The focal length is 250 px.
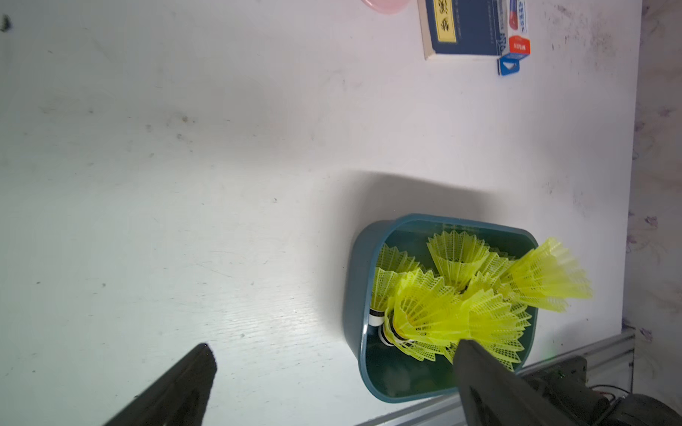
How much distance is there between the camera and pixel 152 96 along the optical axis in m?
0.199

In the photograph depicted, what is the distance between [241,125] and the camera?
0.225 metres

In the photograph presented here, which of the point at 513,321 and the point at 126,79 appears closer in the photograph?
the point at 126,79

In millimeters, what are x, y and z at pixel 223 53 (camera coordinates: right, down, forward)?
(-103, -131, 217)

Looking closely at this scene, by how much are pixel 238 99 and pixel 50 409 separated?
26.8 centimetres

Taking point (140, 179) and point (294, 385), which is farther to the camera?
point (294, 385)

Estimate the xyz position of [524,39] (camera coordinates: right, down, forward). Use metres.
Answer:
(0.252, -0.224, 0.346)

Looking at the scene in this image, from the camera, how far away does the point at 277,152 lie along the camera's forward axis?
0.239 m

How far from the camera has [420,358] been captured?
227 millimetres

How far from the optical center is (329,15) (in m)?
0.252

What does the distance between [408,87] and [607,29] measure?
1.576ft

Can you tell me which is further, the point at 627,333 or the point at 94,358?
the point at 627,333

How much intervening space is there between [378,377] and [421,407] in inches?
5.57

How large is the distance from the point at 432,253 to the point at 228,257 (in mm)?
226

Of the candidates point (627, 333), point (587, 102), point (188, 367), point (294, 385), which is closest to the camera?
point (188, 367)

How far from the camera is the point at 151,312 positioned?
8.10 inches

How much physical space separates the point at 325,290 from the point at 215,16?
0.846 ft

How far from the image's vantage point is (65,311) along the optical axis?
184 millimetres

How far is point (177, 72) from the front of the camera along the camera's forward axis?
0.671ft

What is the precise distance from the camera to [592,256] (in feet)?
1.580

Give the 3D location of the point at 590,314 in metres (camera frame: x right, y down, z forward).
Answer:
(0.479, 0.184, 0.489)

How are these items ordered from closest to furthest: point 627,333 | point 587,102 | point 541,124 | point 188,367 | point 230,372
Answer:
1. point 188,367
2. point 230,372
3. point 541,124
4. point 587,102
5. point 627,333

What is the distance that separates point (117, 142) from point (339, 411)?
32.2cm
